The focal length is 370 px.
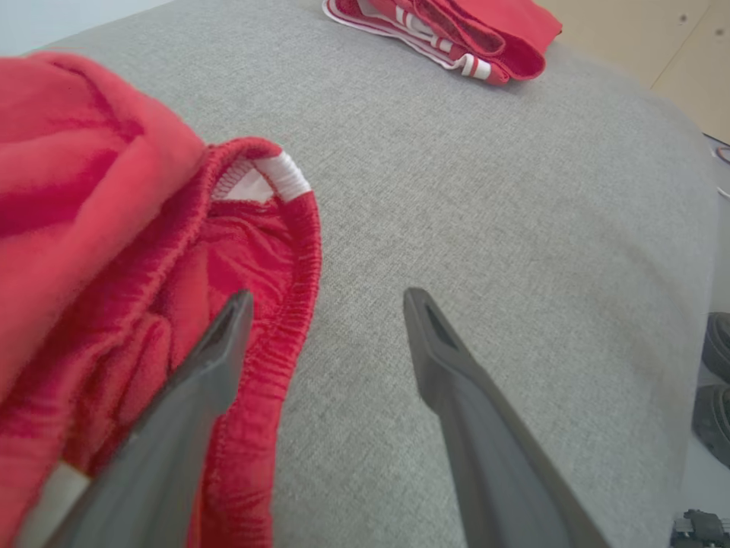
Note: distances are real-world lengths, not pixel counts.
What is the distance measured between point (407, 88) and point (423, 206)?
107mm

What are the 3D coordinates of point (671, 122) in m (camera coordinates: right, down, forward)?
(0.248, -0.123, 0.320)

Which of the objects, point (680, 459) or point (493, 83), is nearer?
point (680, 459)

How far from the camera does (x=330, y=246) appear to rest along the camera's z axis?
0.522ft

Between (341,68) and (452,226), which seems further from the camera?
(341,68)

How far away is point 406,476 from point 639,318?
0.147 meters

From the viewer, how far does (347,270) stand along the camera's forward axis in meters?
0.155

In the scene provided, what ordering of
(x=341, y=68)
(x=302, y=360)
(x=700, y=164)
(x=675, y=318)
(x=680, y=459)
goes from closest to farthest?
(x=302, y=360), (x=680, y=459), (x=675, y=318), (x=341, y=68), (x=700, y=164)

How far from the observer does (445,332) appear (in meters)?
0.088

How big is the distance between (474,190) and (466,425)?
0.521ft

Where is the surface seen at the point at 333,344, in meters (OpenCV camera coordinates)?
(-0.012, 0.026, 0.135)

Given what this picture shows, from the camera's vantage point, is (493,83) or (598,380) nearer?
(598,380)

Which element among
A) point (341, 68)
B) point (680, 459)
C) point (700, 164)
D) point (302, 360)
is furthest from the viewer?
point (700, 164)

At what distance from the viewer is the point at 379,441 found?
12.2cm

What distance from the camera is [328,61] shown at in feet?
0.829

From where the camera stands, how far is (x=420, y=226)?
0.180 meters

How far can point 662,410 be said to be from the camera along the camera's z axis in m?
0.165

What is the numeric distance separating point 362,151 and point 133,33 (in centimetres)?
19.9

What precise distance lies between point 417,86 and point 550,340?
18.3 centimetres

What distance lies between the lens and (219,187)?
0.134 meters

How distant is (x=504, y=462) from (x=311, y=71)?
0.249 meters

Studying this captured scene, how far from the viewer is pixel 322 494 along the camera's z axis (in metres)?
0.108

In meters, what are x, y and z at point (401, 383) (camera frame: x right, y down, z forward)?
(0.014, 0.040, 0.135)
